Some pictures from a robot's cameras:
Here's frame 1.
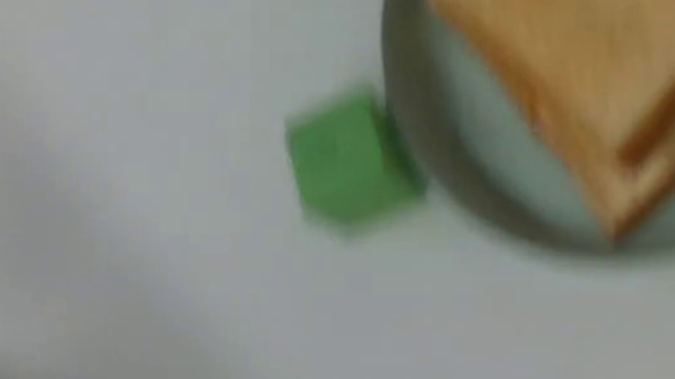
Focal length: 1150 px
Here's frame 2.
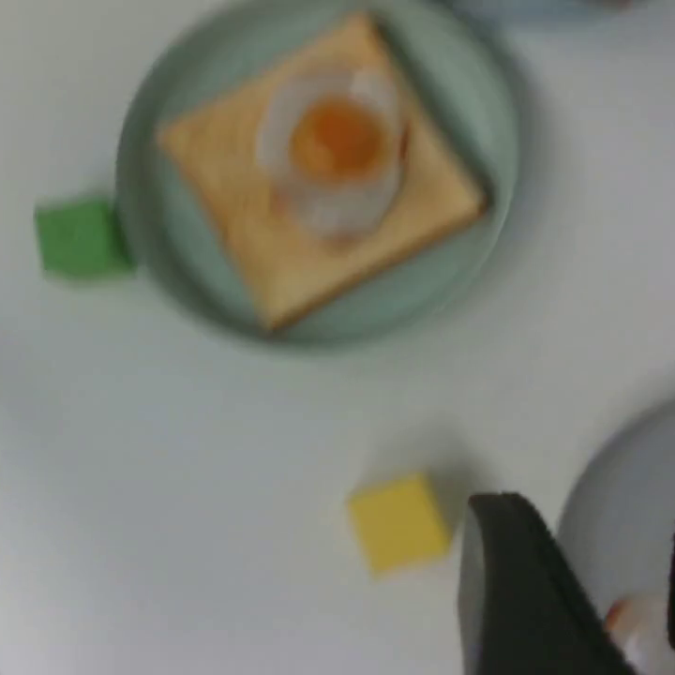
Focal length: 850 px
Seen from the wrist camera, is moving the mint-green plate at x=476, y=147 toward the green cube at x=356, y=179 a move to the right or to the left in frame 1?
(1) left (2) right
(1)
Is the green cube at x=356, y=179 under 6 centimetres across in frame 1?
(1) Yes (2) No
(1)
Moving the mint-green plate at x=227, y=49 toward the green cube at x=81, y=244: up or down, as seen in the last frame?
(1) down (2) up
(1)
